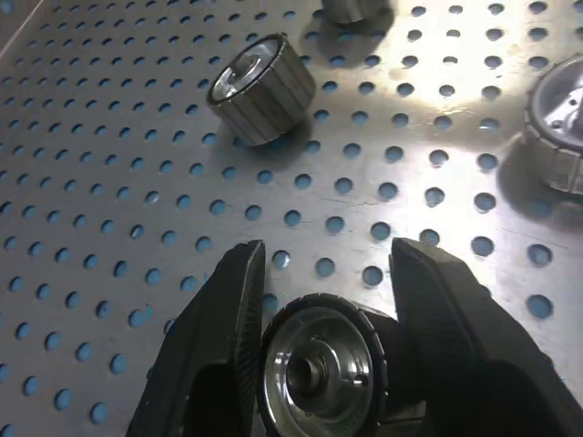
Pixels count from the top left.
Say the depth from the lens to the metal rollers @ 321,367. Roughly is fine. 8 centimetres
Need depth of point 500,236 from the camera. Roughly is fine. 11 centimetres
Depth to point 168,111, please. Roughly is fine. 16 centimetres
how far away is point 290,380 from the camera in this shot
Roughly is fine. 8 centimetres
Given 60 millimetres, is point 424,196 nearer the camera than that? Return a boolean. false
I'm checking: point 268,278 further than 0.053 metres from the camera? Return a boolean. true
